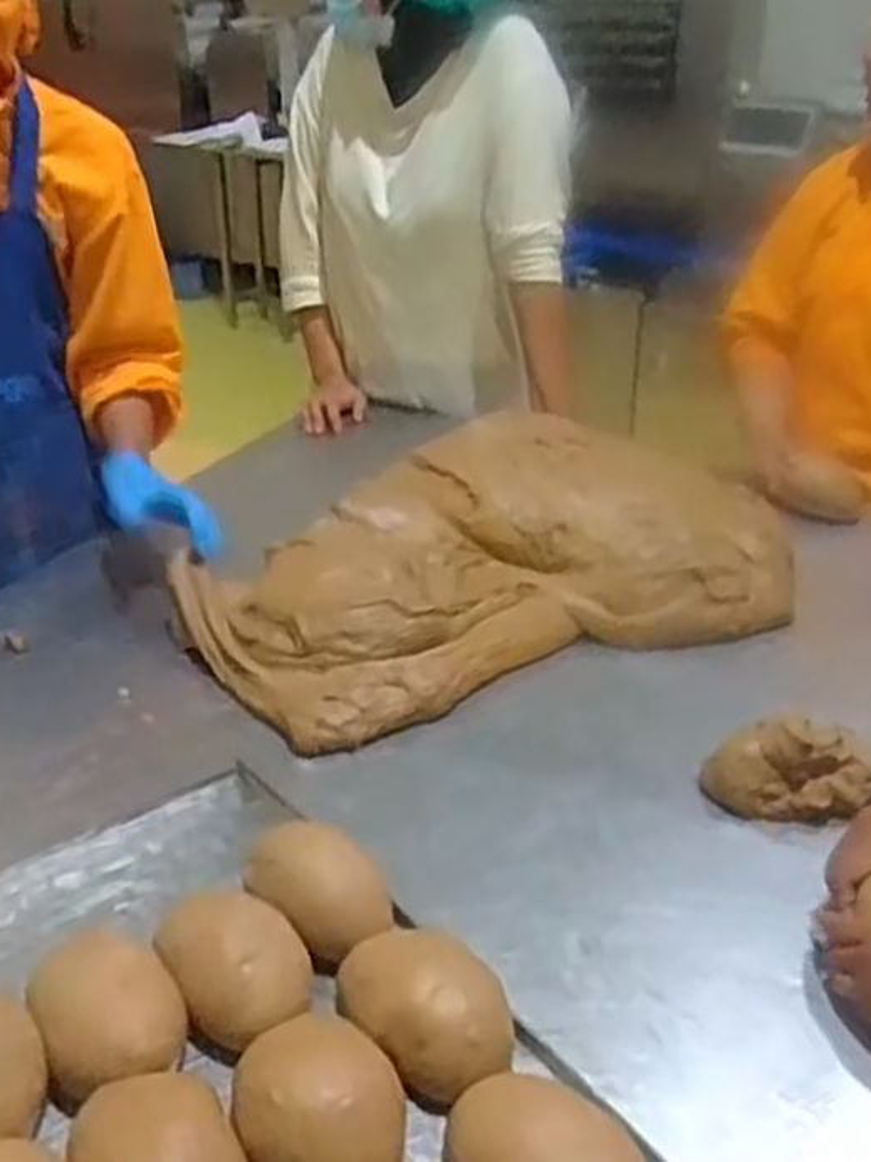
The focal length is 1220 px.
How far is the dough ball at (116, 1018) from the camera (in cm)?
81.3
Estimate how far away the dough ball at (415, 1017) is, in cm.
82.7
